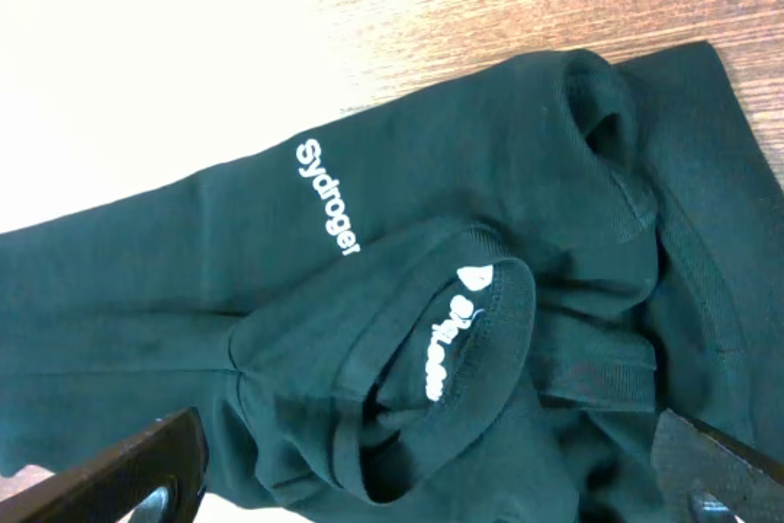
The lateral move that lines the hand up with the black fabric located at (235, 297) is 10.7 centimetres left.
The side of the gripper that the tiny white tag located at (475, 276) is on is the right.
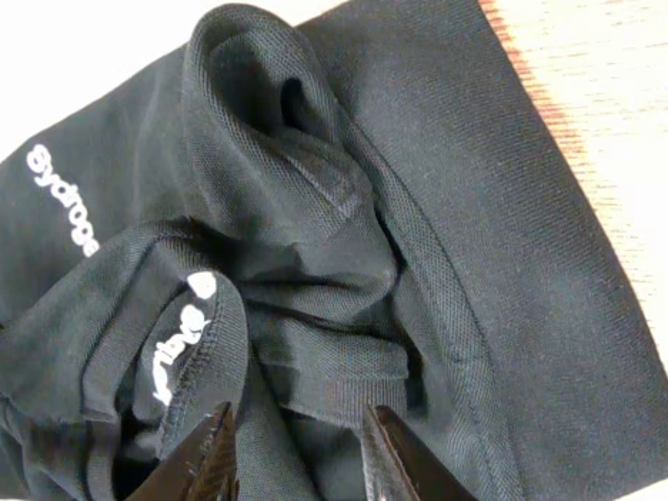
The lateral move that lines the hand up with the black garment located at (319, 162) is 0.2 centimetres right.
